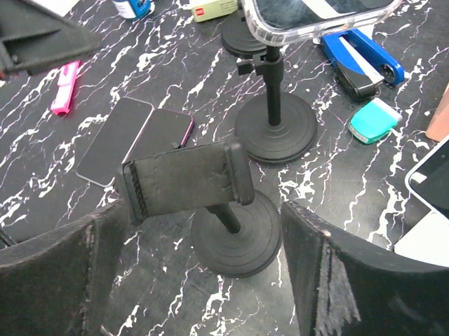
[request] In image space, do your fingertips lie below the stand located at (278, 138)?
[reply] Yes.
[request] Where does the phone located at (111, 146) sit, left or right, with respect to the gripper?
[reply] Left.
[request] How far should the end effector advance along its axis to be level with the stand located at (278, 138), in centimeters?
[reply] 20.5 centimeters.
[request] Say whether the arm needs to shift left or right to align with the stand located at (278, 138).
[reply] Right.
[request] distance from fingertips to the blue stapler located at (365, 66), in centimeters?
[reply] 36.6 centimeters.
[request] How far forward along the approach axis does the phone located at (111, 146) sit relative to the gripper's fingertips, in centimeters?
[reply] 24.5 centimeters.
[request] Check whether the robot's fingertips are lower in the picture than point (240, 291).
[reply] No.
